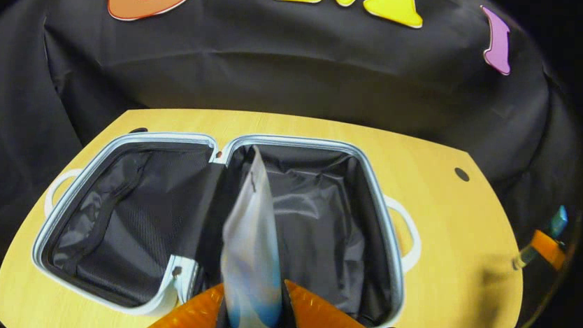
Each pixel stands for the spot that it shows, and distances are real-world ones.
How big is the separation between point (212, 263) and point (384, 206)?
220mm

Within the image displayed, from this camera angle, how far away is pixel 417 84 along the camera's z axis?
46.5 centimetres

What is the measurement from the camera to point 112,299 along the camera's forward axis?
0.116 m

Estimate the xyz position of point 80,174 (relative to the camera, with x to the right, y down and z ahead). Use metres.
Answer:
(-0.321, 0.004, 0.224)

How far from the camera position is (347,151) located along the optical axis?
36.9 centimetres

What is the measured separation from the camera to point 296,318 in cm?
8.4

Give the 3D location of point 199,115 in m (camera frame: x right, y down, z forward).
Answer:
(-0.234, -0.150, 0.532)

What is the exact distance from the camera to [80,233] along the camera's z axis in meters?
0.174

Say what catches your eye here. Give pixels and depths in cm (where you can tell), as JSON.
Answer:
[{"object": "flat white-and-blue pouch", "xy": [251, 244]}, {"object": "wooden table", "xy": [463, 271]}, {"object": "pale blue suitcase", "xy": [108, 159], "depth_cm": 28.0}]

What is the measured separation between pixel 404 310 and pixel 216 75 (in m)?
0.631

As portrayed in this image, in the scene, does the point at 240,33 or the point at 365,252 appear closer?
the point at 365,252

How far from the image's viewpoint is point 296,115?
1.856 feet

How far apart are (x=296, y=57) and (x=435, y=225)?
18.89 inches

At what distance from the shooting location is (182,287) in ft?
0.492

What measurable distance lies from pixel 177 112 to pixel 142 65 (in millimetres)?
188

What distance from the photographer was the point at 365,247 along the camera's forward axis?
25.4cm

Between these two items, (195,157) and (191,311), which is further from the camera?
(195,157)

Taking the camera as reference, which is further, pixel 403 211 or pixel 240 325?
pixel 403 211
